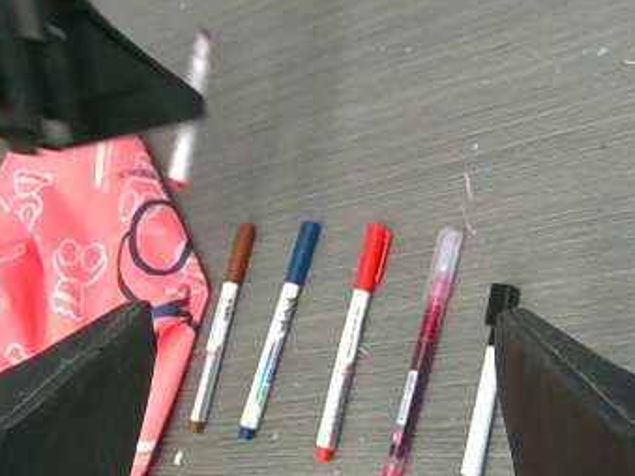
Distance of the red pen cap located at (377,240) from the gripper fingertips? [cm] 29.3 centimeters.
